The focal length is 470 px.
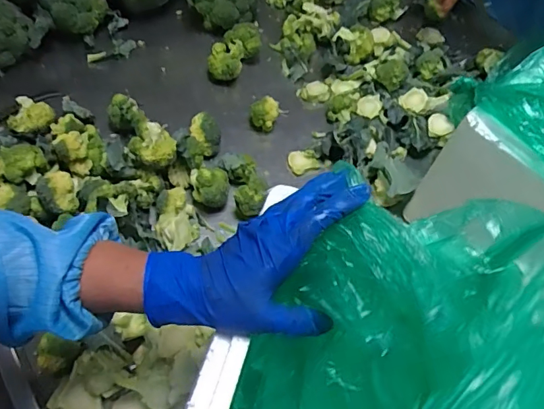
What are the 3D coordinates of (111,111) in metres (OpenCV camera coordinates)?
(-0.265, -0.153, 0.752)

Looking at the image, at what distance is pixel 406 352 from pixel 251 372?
14.3cm

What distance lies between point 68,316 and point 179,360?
0.186 metres

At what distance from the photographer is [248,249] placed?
1.217ft

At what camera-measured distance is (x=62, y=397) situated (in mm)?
526

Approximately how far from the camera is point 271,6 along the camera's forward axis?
3.375ft

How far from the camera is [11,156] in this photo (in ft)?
2.028

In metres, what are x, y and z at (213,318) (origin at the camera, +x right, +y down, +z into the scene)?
(-0.045, 0.088, 0.360)

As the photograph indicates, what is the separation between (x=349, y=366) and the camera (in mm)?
350

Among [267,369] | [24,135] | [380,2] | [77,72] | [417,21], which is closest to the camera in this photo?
[267,369]

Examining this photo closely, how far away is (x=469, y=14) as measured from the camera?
1043 millimetres

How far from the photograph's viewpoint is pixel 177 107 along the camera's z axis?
2.799ft

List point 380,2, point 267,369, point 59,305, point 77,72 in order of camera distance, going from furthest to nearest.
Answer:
point 380,2 > point 77,72 > point 267,369 > point 59,305

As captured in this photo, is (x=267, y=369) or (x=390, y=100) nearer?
(x=267, y=369)

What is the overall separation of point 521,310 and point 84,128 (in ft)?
2.115

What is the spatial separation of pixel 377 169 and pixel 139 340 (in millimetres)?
445

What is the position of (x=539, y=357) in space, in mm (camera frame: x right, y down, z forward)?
(187, 107, 344)

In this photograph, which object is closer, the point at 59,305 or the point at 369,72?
the point at 59,305

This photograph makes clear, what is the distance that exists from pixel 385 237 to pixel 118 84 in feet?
2.222

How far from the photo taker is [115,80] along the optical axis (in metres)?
0.874

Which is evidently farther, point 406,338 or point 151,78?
point 151,78

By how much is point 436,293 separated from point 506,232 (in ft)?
0.301

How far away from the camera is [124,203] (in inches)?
24.77
